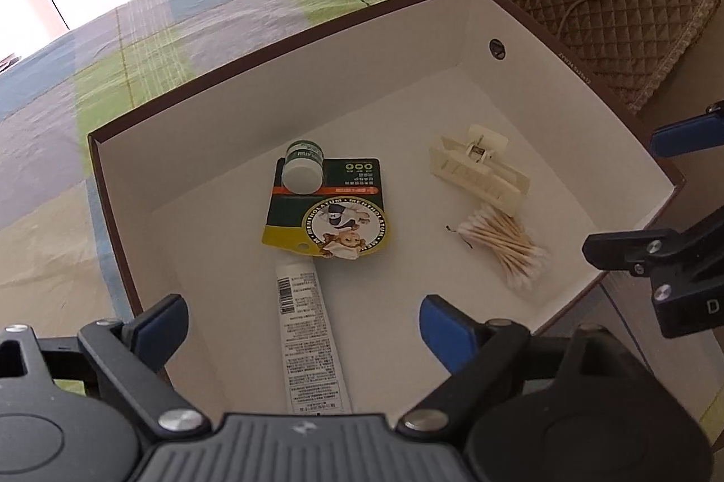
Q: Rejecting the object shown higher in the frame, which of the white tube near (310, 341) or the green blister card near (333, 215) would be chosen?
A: the white tube
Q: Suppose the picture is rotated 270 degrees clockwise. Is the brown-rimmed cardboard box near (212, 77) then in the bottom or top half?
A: bottom
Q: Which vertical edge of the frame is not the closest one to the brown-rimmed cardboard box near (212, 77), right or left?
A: right
